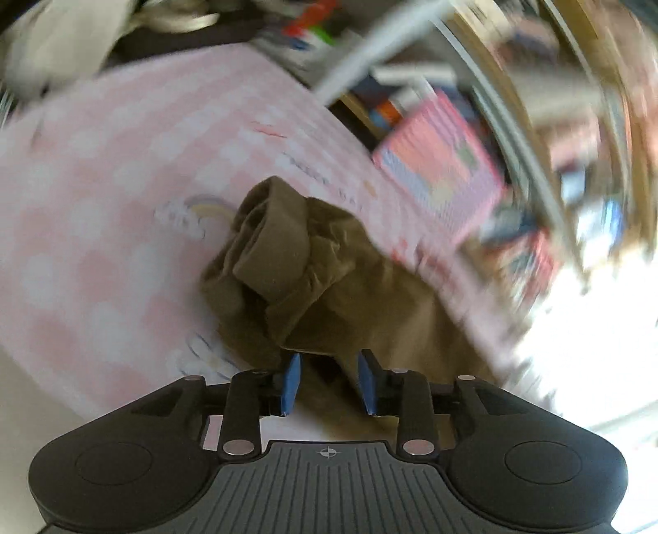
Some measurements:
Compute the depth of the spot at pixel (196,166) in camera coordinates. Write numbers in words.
twenty-four centimetres
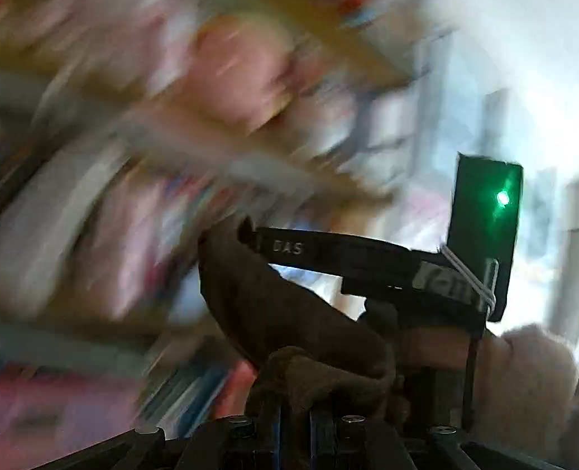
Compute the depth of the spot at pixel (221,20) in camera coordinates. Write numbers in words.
fifty-four centimetres
